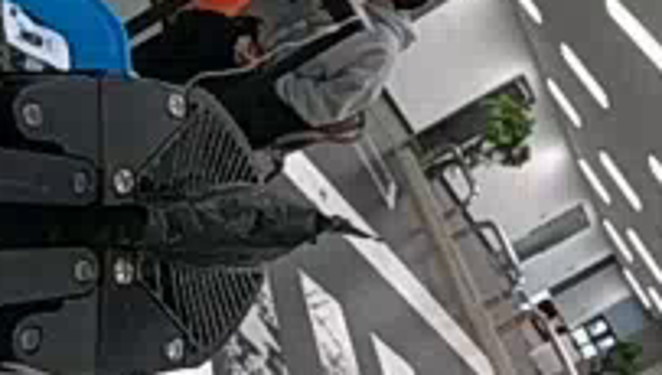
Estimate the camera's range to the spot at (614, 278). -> 767 centimetres from the camera.
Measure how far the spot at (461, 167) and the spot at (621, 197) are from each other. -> The distance is about 186 centimetres.
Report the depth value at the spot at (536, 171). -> About 785 centimetres.
